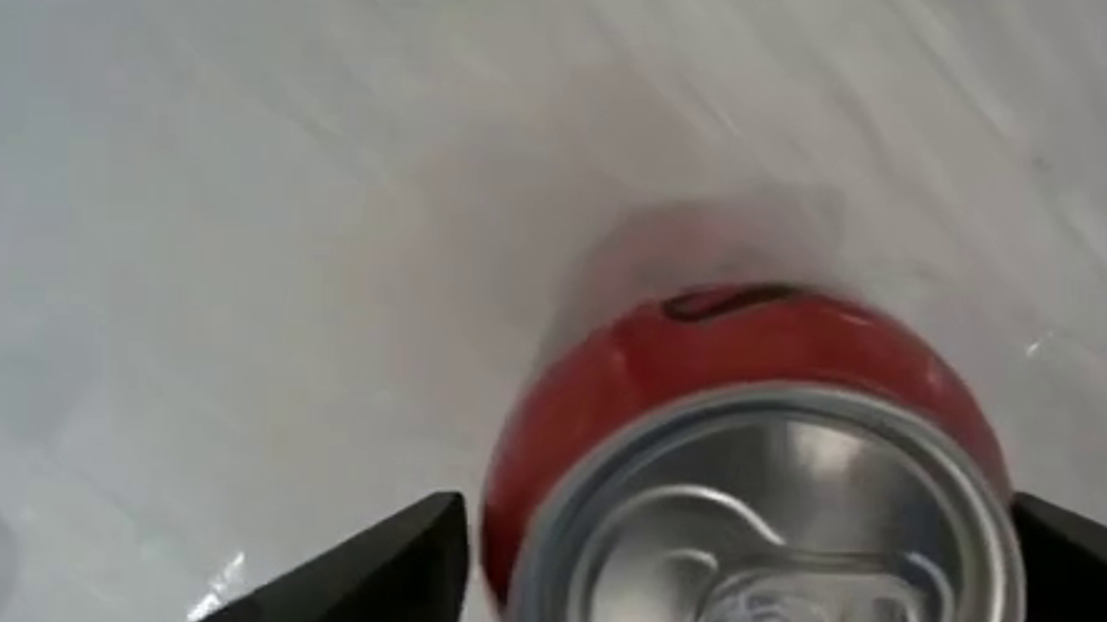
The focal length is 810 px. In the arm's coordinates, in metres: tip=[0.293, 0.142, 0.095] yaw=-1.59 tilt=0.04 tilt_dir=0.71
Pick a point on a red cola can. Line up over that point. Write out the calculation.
Red cola can: pixel (755, 580)
Where the gripper would land: (743, 531)
Gap right in the picture ≈ 0.001 m
Gap up in the picture ≈ 0.004 m
Picture right, in the arm's axes = (cos(yaw), sin(yaw)) = (cos(-1.59), sin(-1.59)) = (-0.019, -1.000)
Picture up, in the arm's axes = (-sin(yaw), cos(yaw)) = (1.000, -0.019)
Move = gap right · picture right + gap up · picture up = 0.001 · (-0.019, -1.000) + 0.004 · (1.000, -0.019) = (0.004, -0.001) m
New position = tip + move = (0.293, 0.142) + (0.004, -0.001) = (0.297, 0.141) m
Distance to move = √(0.004² + (-0.001)²) = 0.004 m
Lined up before the move (within 0.02 m)? 0.004 < 0.02, so yes
